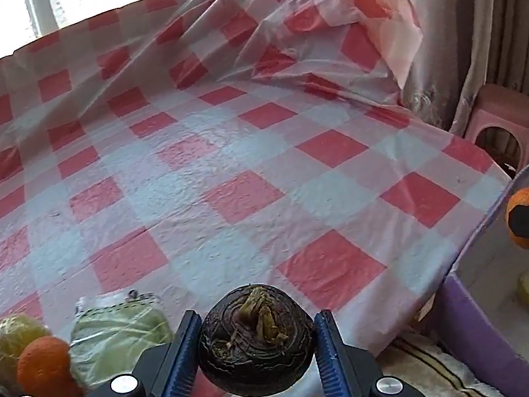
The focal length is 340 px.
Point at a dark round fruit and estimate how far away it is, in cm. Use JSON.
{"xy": [256, 340], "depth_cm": 10.5}
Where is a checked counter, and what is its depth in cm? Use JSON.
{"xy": [174, 179], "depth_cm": 33.5}
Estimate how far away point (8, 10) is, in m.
0.45
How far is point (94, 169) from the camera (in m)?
0.38
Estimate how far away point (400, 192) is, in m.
0.28
